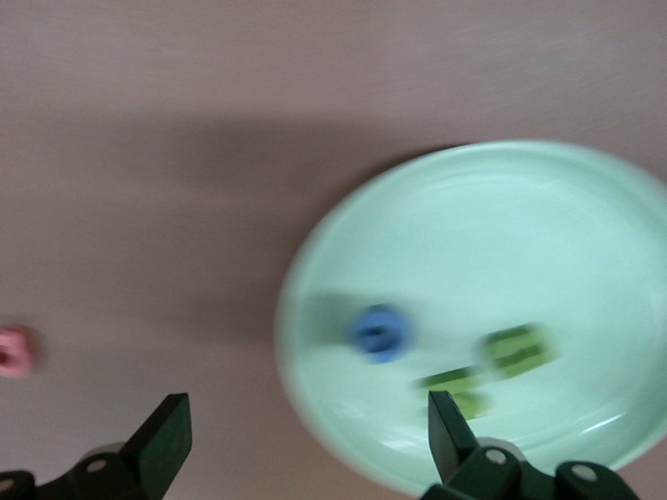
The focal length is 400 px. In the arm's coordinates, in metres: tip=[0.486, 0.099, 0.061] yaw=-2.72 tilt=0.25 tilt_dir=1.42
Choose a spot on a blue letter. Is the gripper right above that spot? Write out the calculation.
Blue letter: at (381, 332)
Going straight down, the gripper lands at: (328, 329)
Error right in the picture ≈ 0.029 m
Error up in the picture ≈ -0.001 m
Picture right, in the arm's axes = (cos(yaw), sin(yaw)) = (cos(-2.72), sin(-2.72)) = (-0.912, -0.409)
Picture up, in the arm's axes = (-sin(yaw), cos(yaw)) = (0.409, -0.912)
Move = error right × picture right + error up × picture up = 0.029 × (-0.912, -0.409) + (-0.001) × (0.409, -0.912) = (-0.027, -0.011) m
Target = tip + move = (0.486, 0.099) + (-0.027, -0.011) = (0.459, 0.088) m
Distance to move = √((-0.027)² + (-0.011)²) = 0.029 m
Lined up (within 0.02 m)? 0.029 ≥ 0.02, so no
